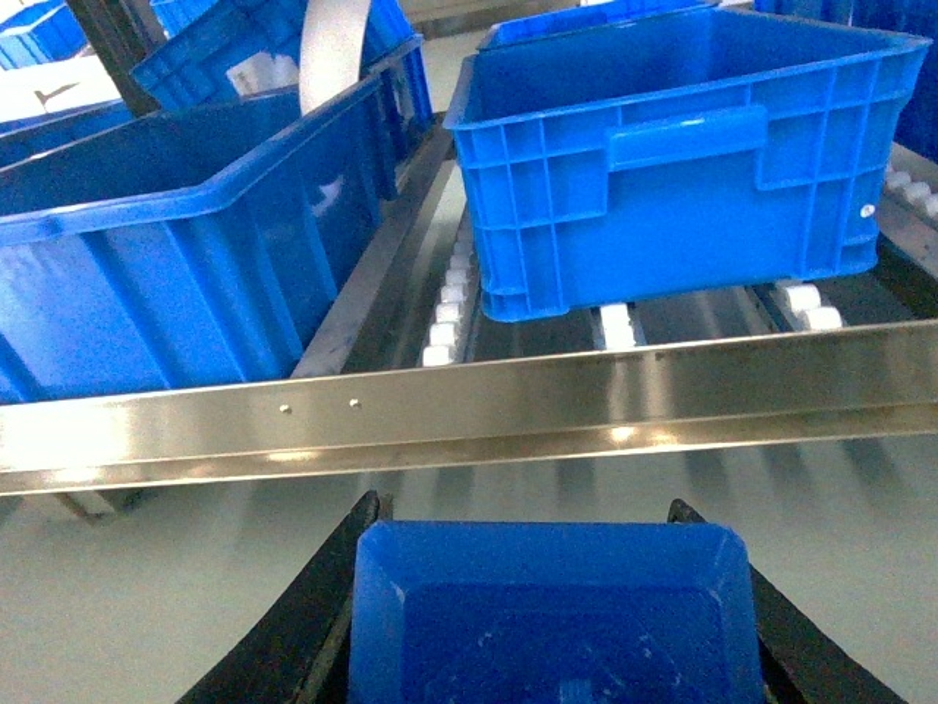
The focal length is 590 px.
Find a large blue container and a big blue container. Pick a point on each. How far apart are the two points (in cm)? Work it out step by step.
Large blue container: at (676, 153), depth: about 39.2 cm
Big blue container: at (474, 612), depth: about 6.1 cm
Gap across the image: about 21.3 cm
Depth gap = 39.2 - 6.1 = 33.1 cm
Total distance = sqrt(gap across the image^2 + depth gap^2) = sqrt(21.3^2 + 33.1^2) = 39.4 cm
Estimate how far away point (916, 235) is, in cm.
46.2
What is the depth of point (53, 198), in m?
0.662
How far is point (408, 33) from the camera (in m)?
1.100
